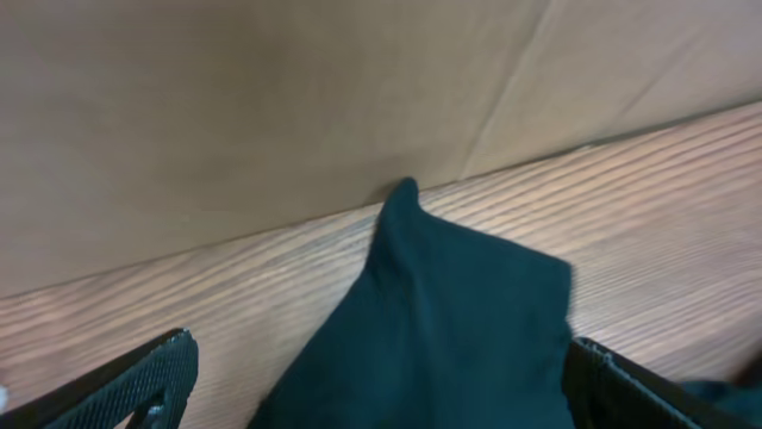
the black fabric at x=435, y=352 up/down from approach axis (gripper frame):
Down by 117 millimeters
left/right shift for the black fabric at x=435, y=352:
Right by 35 millimeters
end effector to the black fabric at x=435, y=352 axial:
115 millimeters
